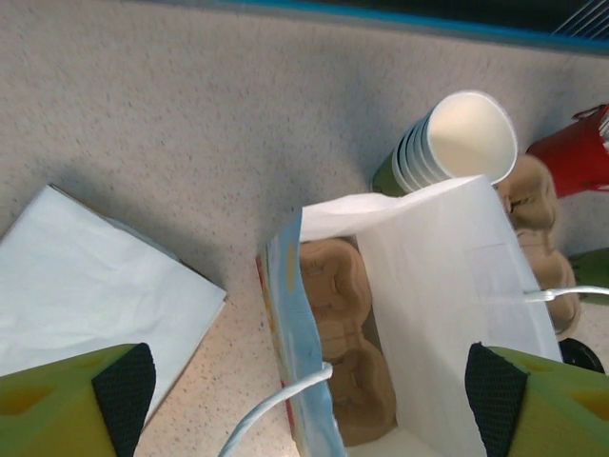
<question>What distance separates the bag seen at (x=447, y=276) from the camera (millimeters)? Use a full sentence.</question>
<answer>The estimated depth of the bag seen at (x=447, y=276) from the camera is 274 mm.</answer>
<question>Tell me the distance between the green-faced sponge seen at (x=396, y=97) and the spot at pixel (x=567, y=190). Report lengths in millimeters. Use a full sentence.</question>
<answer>I don't see a green-faced sponge.</answer>
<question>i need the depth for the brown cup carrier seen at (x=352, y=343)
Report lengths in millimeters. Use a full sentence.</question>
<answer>Seen from the camera, the brown cup carrier seen at (x=352, y=343) lies at a depth of 404 mm.</answer>
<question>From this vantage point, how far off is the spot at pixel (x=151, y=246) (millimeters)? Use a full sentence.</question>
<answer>Seen from the camera, the spot at pixel (x=151, y=246) lies at a depth of 362 mm.</answer>
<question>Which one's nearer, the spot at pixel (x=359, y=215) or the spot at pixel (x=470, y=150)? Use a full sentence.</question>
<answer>Between the spot at pixel (x=470, y=150) and the spot at pixel (x=359, y=215), the nearer to the camera turns out to be the spot at pixel (x=359, y=215).</answer>
